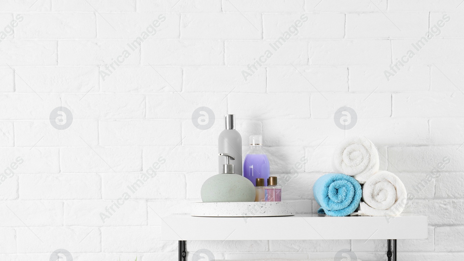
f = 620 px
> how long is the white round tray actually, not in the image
roughly 0.8 feet
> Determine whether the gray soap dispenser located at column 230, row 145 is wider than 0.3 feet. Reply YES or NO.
NO
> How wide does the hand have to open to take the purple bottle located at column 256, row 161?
roughly 0.2 feet
